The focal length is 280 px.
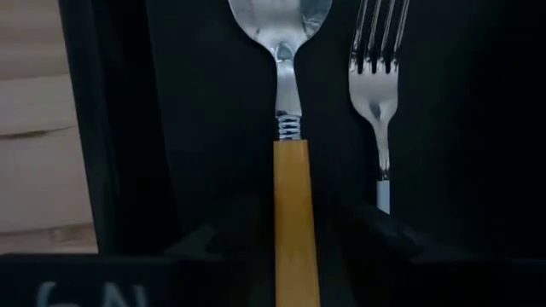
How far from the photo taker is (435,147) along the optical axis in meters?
0.122

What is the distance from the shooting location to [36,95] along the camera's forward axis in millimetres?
102

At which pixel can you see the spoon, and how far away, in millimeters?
[293, 196], 102 millimeters

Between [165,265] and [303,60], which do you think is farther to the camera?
[303,60]

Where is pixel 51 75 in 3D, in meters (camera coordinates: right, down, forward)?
(-0.083, -0.030, 0.102)

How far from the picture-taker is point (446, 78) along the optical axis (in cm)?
12.0

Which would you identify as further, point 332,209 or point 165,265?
point 332,209

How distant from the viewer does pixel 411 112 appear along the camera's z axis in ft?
0.392

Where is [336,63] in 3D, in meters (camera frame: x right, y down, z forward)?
(0.026, -0.039, 0.115)

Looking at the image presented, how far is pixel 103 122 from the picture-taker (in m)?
0.090

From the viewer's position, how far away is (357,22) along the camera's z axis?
0.113 m

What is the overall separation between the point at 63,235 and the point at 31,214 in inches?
0.54

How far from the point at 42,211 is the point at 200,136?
6.6cm

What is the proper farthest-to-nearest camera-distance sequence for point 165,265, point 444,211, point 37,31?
point 444,211 → point 37,31 → point 165,265

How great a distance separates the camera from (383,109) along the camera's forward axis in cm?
11.6

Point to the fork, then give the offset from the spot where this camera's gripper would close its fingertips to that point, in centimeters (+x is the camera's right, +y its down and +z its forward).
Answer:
(380,101), offset (3.5, -4.2, 0.7)

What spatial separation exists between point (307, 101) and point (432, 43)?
61 mm

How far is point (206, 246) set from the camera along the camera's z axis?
61mm

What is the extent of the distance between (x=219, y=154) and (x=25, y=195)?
7.4 cm
